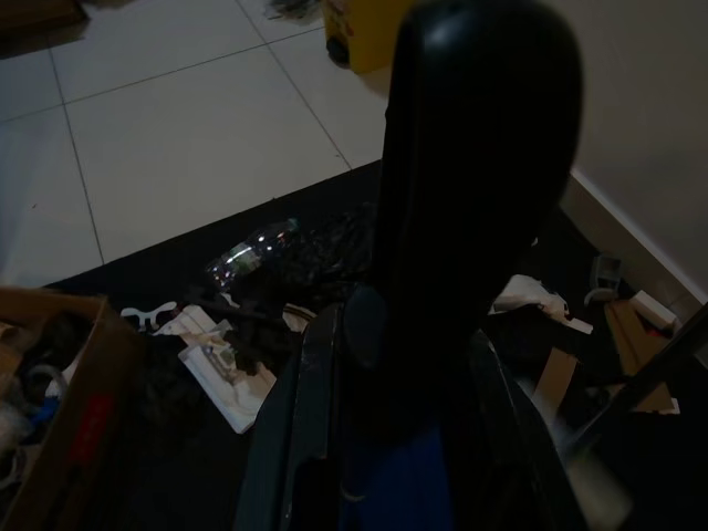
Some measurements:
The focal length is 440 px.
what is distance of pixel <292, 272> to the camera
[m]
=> Roughly 0.632 m from the viewpoint.
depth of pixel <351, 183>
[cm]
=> The camera is 82.9 cm from pixel <351, 183>.
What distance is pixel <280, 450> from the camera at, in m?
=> It's roughly 0.065 m from the lens.
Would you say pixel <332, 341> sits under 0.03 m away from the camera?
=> no
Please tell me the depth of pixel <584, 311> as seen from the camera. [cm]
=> Approximately 69.4 cm.
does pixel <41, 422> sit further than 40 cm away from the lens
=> yes
